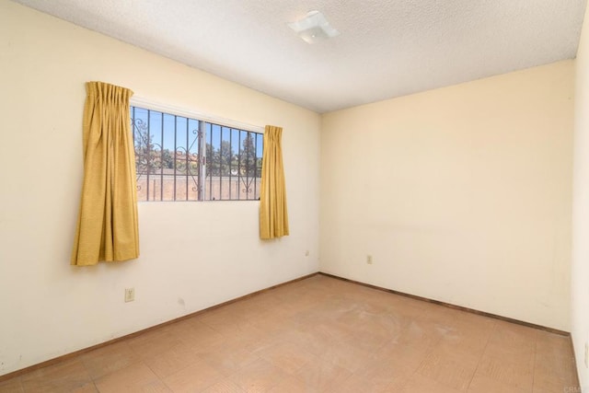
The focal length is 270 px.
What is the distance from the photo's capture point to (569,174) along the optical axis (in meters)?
2.44

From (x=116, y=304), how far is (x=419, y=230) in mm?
3218

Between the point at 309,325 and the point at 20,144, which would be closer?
the point at 20,144

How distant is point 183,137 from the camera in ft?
9.09

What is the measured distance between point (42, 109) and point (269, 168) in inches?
83.1

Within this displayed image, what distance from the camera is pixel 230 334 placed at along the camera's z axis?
2.44 m

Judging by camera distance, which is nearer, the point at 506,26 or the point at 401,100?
the point at 506,26

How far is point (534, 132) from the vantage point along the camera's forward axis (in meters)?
2.61

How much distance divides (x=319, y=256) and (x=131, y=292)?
2703 mm

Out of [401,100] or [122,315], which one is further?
[401,100]

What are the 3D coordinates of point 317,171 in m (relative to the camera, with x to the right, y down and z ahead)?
(0.35, -0.39, 4.32)

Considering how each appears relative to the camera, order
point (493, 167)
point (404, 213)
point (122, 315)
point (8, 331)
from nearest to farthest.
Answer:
point (8, 331) < point (122, 315) < point (493, 167) < point (404, 213)

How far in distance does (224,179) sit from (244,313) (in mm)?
1465

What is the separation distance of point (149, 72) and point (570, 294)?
421 centimetres

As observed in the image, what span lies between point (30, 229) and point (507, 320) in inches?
163

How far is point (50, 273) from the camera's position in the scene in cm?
199

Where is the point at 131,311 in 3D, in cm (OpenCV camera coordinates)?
(-141, 99, 237)

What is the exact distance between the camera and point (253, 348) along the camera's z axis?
222 cm

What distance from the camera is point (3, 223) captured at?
1.82 metres

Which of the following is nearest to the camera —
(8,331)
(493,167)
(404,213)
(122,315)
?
(8,331)

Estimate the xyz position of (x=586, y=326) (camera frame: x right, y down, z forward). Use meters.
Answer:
(1.66, 0.74, 1.56)

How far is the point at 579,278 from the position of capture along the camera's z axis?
186cm

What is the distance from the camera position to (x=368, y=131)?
3.80 metres
